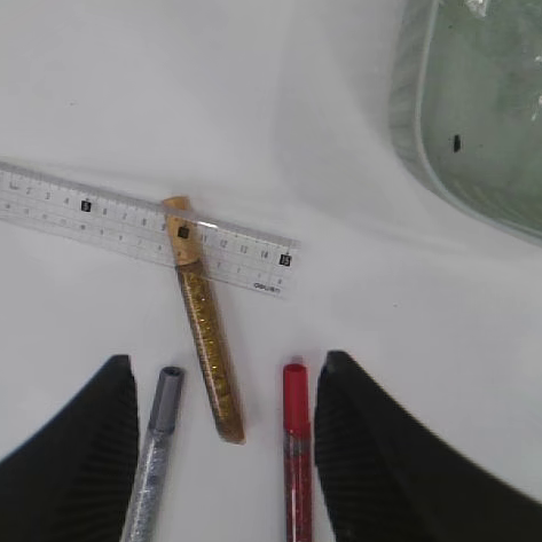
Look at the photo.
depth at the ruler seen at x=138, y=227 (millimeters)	278
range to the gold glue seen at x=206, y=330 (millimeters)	275
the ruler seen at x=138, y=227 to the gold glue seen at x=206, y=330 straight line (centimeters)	6.1
